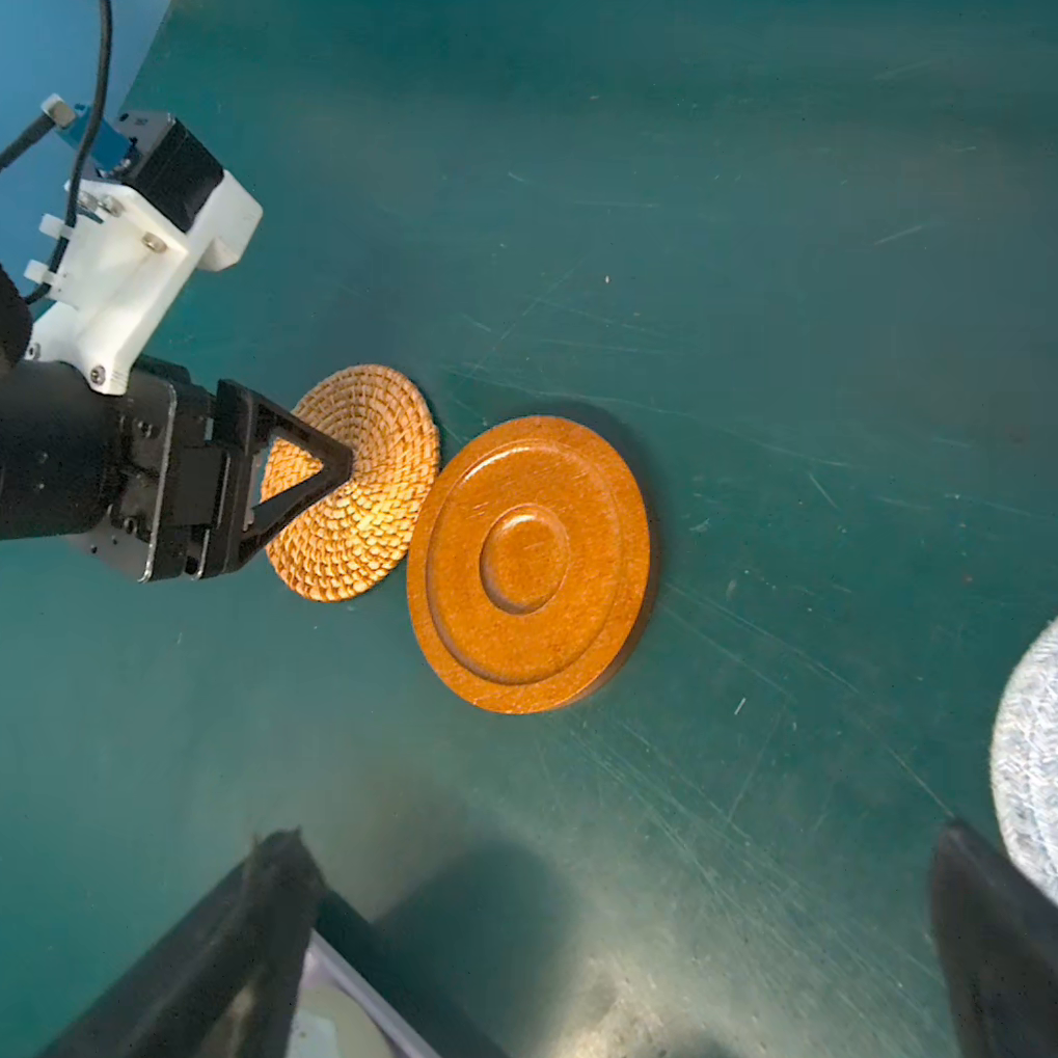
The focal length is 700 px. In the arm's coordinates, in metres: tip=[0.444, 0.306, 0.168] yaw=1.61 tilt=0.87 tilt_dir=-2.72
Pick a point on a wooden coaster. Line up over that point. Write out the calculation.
Wooden coaster: pixel (532, 544)
Spot straight below the gripper: (784, 781)
Offset right in the picture ≈ -0.092 m
Offset up in the picture ≈ 0.082 m
Picture right, in the arm's axes = (cos(yaw), sin(yaw)) = (cos(1.61), sin(1.61)) = (-0.039, 0.999)
Picture up, in the arm's axes = (-sin(yaw), cos(yaw)) = (-0.999, -0.039)
Move = offset right · picture right + offset up · picture up = -0.092 · (-0.039, 0.999) + 0.082 · (-0.999, -0.039) = (-0.078, -0.095) m
Target = tip + move = (0.444, 0.306) + (-0.078, -0.095) = (0.366, 0.211) m
Length of the move = √((-0.078)² + (-0.095)²) = 0.123 m
Already lined up (within 0.02 m)? 0.123 ≥ 0.02, so no
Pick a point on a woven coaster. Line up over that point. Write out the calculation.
Woven coaster: pixel (345, 539)
Spot straight below the gripper: (784, 781)
Offset right in the picture ≈ -0.190 m
Offset up in the picture ≈ 0.095 m
Picture right, in the arm's axes = (cos(yaw), sin(yaw)) = (cos(1.61), sin(1.61)) = (-0.039, 0.999)
Picture up, in the arm's axes = (-sin(yaw), cos(yaw)) = (-0.999, -0.039)
Move = offset right · picture right + offset up · picture up = -0.190 · (-0.039, 0.999) + 0.095 · (-0.999, -0.039) = (-0.087, -0.194) m
Target = tip + move = (0.444, 0.306) + (-0.087, -0.194) = (0.357, 0.112) m
Length of the move = √((-0.087)² + (-0.194)²) = 0.213 m
Already lined up (within 0.02 m)? 0.213 ≥ 0.02, so no
